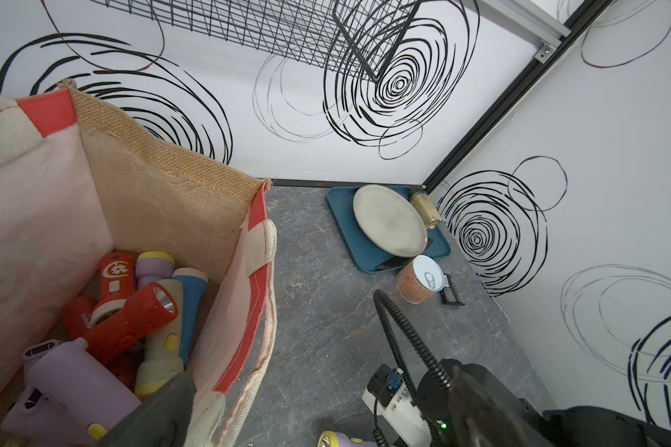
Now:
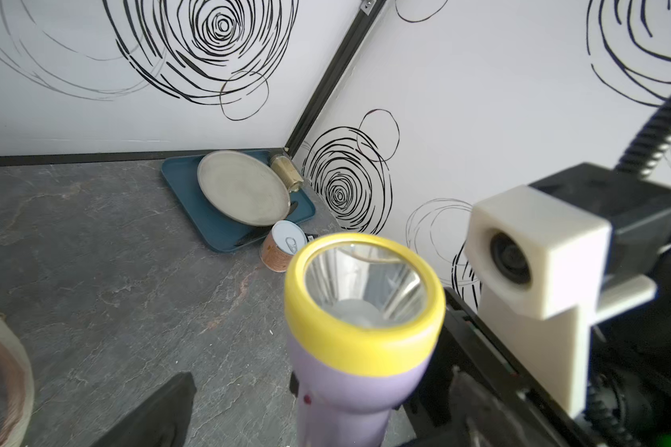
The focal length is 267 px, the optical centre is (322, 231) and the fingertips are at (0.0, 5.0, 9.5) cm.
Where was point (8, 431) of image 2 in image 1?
[251, 377]
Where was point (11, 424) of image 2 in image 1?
[252, 372]
